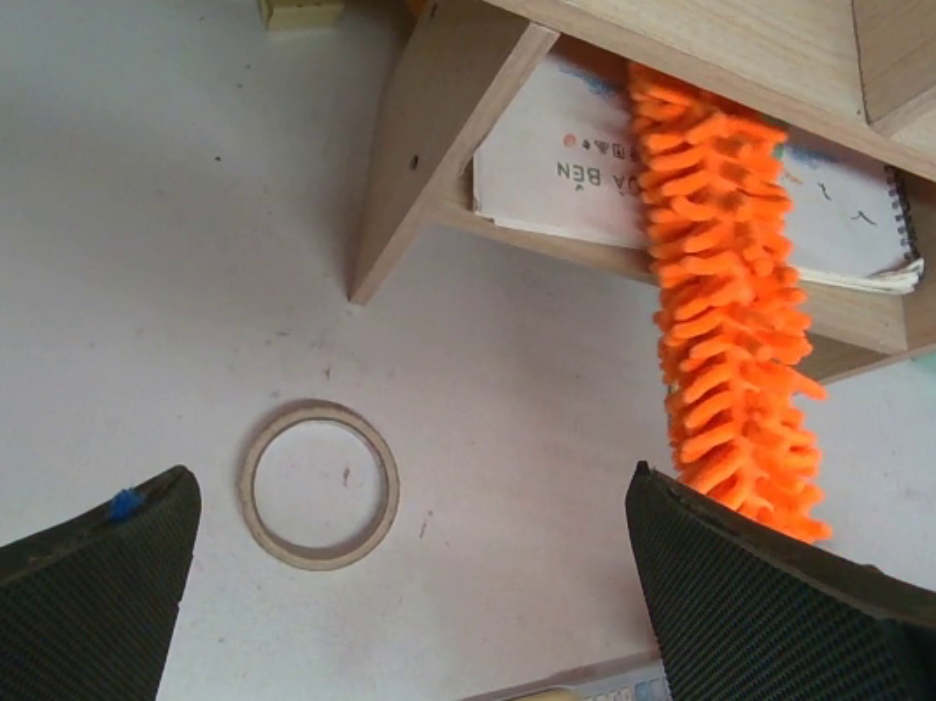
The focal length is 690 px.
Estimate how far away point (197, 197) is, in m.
0.417
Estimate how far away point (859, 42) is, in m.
0.254
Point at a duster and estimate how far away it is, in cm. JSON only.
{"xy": [726, 312], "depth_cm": 30.0}
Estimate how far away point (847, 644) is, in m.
0.072
